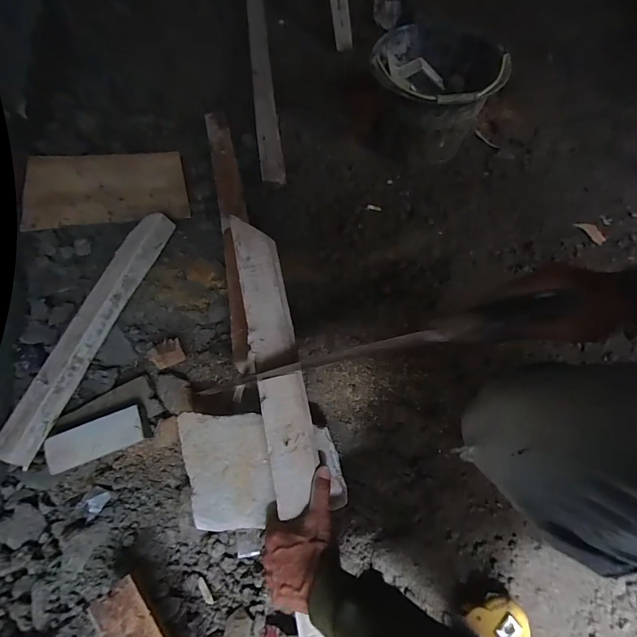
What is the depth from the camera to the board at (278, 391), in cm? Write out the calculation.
Edges: (247, 222), (299, 514)
Real size across the view ≈ 40.7 cm
Apparent size = √((299 − 247)² + (514 − 222)²) = 297 px
Focal length ≈ 370 px
Depth = focal length × real size ÷ apparent size = 370 × 40.7 ÷ 297 = 50.7 cm
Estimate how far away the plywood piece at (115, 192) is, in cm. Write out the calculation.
Edges: (22, 194), (185, 182)
Real size across the view ≈ 34.5 cm
Apparent size = √((185 − 22)² + (194 − 182)²) = 163 px
Depth = focal length × real size ÷ apparent size = 370 × 34.5 ÷ 163 = 78.3 cm
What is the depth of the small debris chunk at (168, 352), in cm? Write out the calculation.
Edges: (147, 359), (180, 344)
Real size across the view ≈ 6.5 cm
Apparent size = √((180 − 147)² + (359 − 344)²) = 36 px
Depth = focal length × real size ÷ apparent size = 370 × 6.5 ÷ 36 = 66.8 cm
